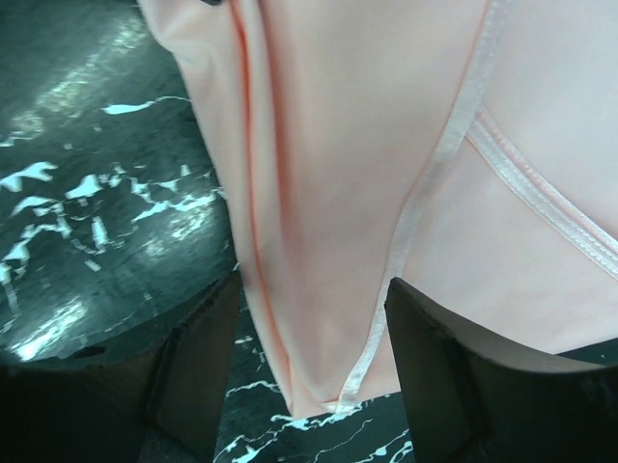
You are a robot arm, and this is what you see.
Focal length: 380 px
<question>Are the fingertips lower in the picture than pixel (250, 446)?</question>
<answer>no</answer>
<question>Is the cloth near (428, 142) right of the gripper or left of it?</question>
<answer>right</answer>
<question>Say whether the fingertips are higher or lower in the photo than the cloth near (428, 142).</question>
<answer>lower</answer>
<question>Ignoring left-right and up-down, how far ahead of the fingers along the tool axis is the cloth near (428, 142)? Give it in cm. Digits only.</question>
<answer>5.1</answer>
